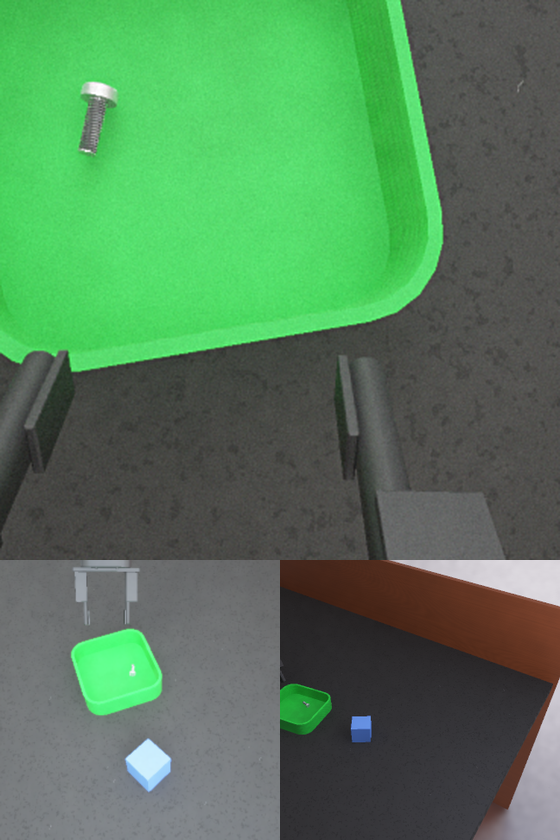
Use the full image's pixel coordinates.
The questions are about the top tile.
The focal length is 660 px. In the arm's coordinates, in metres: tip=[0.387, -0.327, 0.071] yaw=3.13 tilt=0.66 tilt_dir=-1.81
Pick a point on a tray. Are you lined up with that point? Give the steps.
Tray: at (207, 126)
Where the gripper would land, going straight down: (189, 362)
Error right in the image ≈ 0.003 m
Error up in the image ≈ 0.076 m
Image right, in the arm's axes = (cos(yaw), sin(yaw)) = (cos(3.13), sin(3.13)) = (-1.000, 0.012)
Image up, in the arm's axes = (-sin(yaw), cos(yaw)) = (-0.012, -1.000)
Move = error right × image right + error up × image up = 0.003 × (-1.000, 0.012) + 0.076 × (-0.012, -1.000) = (-0.004, -0.076) m
Target = tip + move = (0.387, -0.327) + (-0.004, -0.076) = (0.383, -0.403) m
Length of the move = √((-0.004)² + (-0.076)²) = 0.076 m
Lined up (within 0.02 m)? 0.076 ≥ 0.02, so no
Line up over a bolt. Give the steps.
Bolt: at (95, 114)
Where the gripper would land, going straight down: (189, 362)
Error right in the image ≈ -0.032 m
Error up in the image ≈ 0.075 m
Image right, in the arm's axes = (cos(yaw), sin(yaw)) = (cos(3.13), sin(3.13)) = (-1.000, 0.012)
Image up, in the arm's axes = (-sin(yaw), cos(yaw)) = (-0.012, -1.000)
Move = error right × image right + error up × image up = -0.032 × (-1.000, 0.012) + 0.075 × (-0.012, -1.000) = (0.031, -0.075) m
Target = tip + move = (0.387, -0.327) + (0.031, -0.075) = (0.418, -0.402) m
Length of the move = √(0.031² + (-0.075)²) = 0.081 m
Lined up to begin with (within 0.02 m)? 0.081 ≥ 0.02, so no
